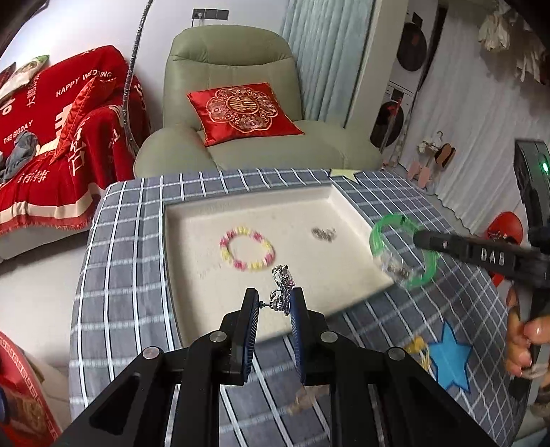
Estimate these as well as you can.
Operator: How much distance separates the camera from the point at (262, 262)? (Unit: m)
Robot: approximately 0.272 m
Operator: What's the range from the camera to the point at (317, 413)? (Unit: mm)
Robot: approximately 148 mm
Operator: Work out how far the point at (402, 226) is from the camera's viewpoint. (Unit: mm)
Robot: approximately 197 mm
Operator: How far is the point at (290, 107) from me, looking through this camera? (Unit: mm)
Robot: approximately 1154 mm
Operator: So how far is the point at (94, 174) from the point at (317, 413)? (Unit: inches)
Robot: approximately 35.0 in
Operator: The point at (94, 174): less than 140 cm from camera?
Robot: yes
